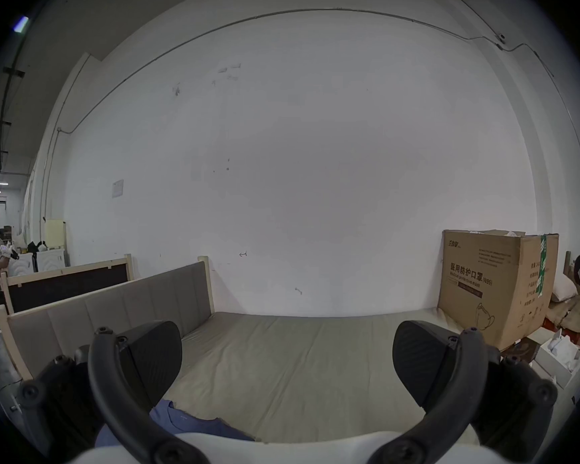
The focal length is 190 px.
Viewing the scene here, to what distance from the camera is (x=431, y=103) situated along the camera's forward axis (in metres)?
0.880

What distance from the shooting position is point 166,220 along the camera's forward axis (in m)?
1.217

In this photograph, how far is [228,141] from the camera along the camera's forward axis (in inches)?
44.10

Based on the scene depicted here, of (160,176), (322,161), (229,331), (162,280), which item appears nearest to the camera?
(162,280)

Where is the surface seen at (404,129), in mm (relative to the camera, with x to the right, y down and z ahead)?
(712, -640, 938)

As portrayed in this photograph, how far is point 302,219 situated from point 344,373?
0.792 m

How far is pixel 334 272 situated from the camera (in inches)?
41.06

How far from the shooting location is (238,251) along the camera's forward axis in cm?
113.1

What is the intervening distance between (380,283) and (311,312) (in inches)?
17.51

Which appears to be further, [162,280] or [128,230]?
[128,230]

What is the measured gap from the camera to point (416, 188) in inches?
37.39

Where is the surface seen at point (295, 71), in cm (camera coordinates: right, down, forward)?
(4.1, -113.1, 103.0)

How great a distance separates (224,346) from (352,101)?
61.26 inches

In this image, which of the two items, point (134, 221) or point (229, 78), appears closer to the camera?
point (229, 78)

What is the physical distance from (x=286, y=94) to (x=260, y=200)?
74.4cm

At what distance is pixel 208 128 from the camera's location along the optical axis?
1142 millimetres

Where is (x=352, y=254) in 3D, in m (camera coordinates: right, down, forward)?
(0.349, 0.127, 1.025)

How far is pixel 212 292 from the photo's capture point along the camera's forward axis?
3.846ft

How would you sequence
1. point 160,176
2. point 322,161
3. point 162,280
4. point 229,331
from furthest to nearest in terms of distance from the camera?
point 160,176 > point 322,161 > point 229,331 > point 162,280

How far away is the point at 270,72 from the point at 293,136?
60.0 cm

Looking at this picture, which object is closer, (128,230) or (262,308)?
(262,308)

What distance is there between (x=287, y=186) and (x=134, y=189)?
53.36 inches

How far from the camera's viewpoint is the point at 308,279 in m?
1.068
